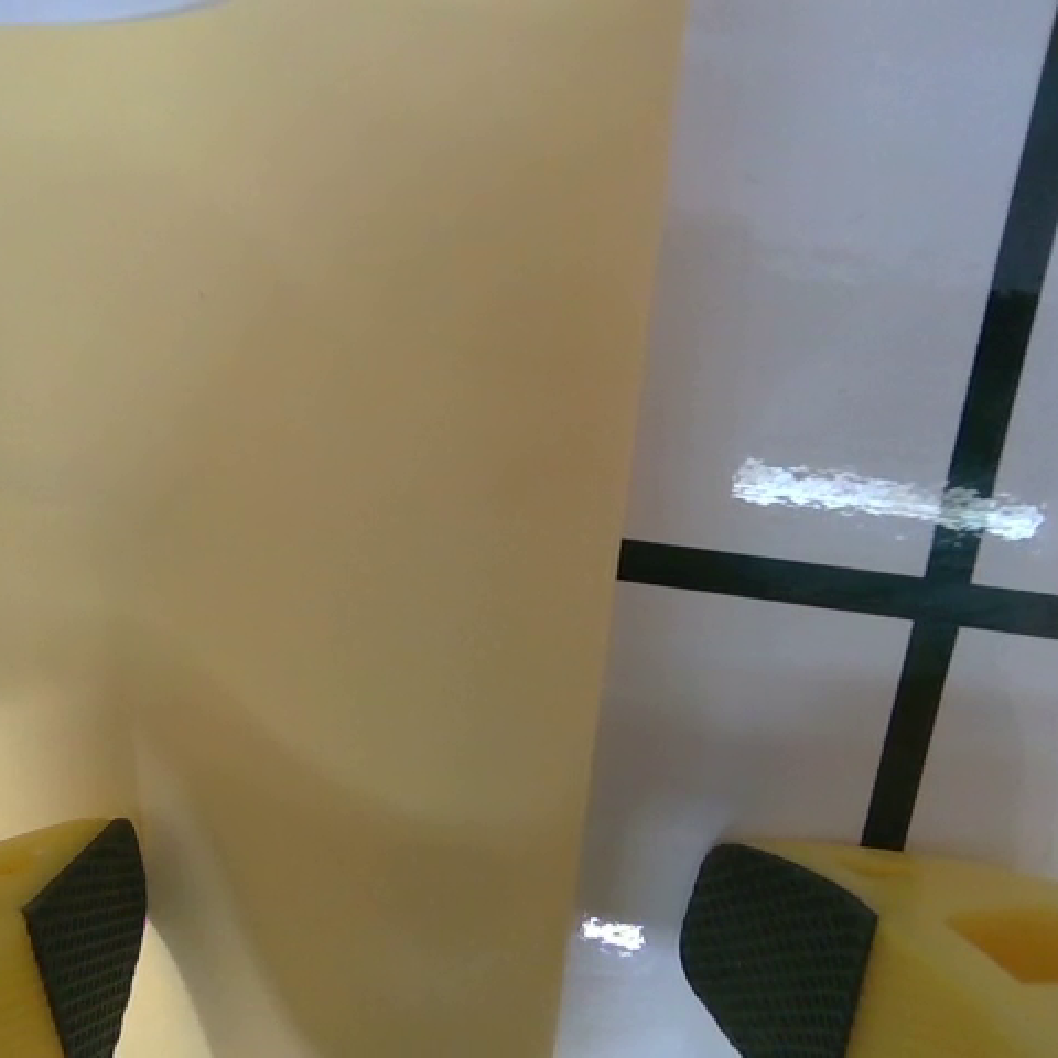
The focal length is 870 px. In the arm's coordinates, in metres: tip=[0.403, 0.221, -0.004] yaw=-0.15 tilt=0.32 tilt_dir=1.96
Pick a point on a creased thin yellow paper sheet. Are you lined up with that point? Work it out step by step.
Creased thin yellow paper sheet: at (223, 325)
Where the gripper would land: (439, 859)
Error right in the image ~ -0.017 m
Error up in the image ~ 0.056 m
Image right, in the arm's axes = (cos(yaw), sin(yaw)) = (cos(-0.15), sin(-0.15)) = (0.989, -0.149)
Image up, in the arm's axes = (-sin(yaw), cos(yaw)) = (0.149, 0.989)
Move = error right * image right + error up * image up = -0.017 * (0.989, -0.149) + 0.056 * (0.149, 0.989) = (-0.008, 0.058) m
New position = tip + move = (0.403, 0.221) + (-0.008, 0.058) = (0.395, 0.279) m
Length of the move = sqrt((-0.008)**2 + 0.058**2) = 0.059 m
Lined up (within 0.02 m)? 0.059 >= 0.02, so no
